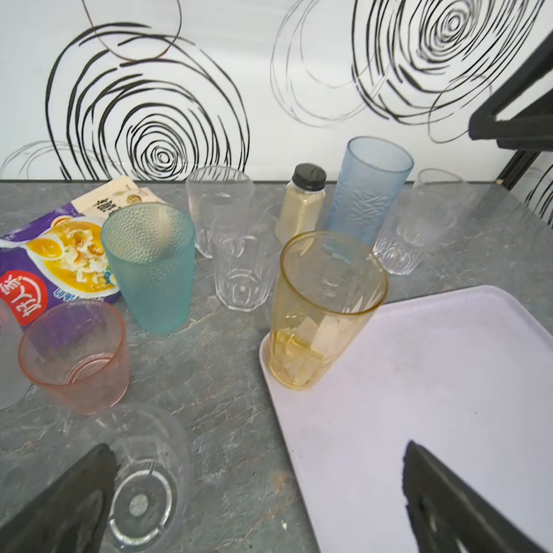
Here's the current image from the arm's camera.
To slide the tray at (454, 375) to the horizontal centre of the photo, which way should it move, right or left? Left.
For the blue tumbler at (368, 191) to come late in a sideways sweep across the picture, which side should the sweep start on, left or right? Left.
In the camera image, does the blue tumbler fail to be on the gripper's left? Yes.
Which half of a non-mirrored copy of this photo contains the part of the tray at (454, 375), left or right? Right.
